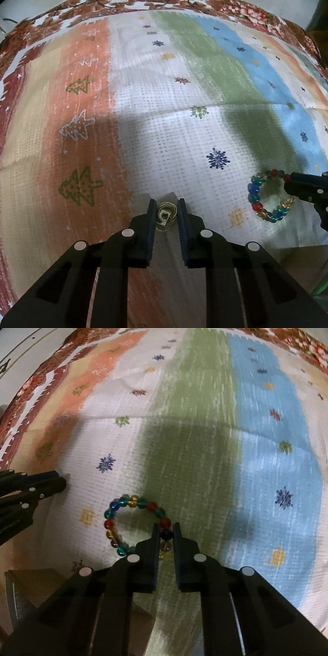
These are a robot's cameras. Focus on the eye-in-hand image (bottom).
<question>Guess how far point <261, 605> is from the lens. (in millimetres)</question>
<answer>Around 39 mm.</answer>
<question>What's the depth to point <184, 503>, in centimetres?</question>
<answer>Depth: 13.7 cm.</answer>
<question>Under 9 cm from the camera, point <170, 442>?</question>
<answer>no</answer>
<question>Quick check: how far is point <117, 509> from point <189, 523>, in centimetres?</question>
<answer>Roughly 6.7 cm in a straight line.</answer>
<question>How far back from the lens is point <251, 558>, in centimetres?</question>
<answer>Approximately 11.4 cm.</answer>
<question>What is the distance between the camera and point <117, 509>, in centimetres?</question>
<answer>14.1 cm or so.</answer>
